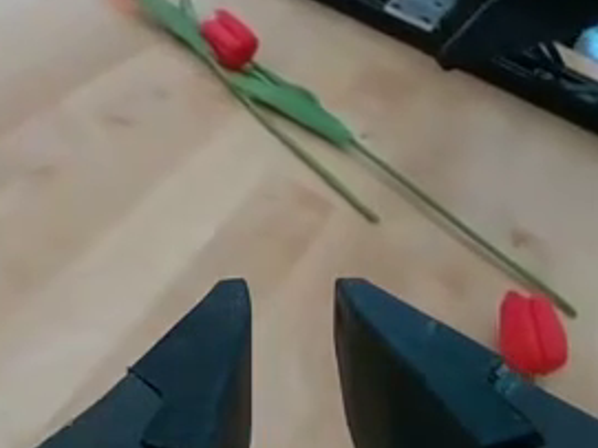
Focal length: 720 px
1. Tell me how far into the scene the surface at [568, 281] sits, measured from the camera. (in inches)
The surface at [568, 281] sits about 19.4 in away.
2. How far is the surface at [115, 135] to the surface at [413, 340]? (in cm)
It's about 39.5 cm.
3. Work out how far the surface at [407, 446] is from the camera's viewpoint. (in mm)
About 77 mm.
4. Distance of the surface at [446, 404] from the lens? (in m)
I'd say 0.069 m.
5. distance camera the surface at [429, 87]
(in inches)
The camera is 25.2 in from the surface at [429, 87].
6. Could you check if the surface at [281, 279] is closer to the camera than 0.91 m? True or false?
true
